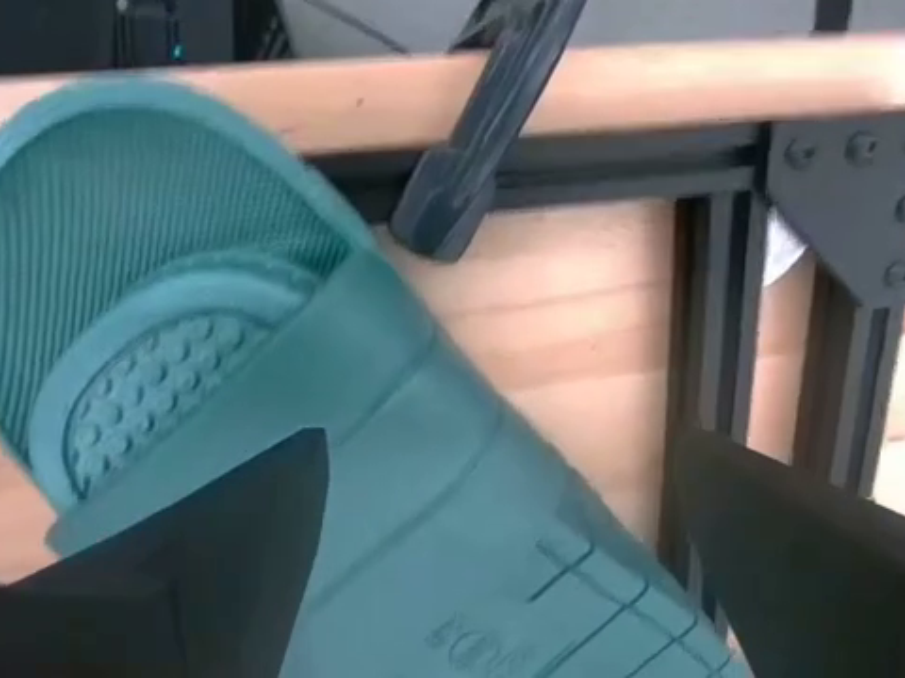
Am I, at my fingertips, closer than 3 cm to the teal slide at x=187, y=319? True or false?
false
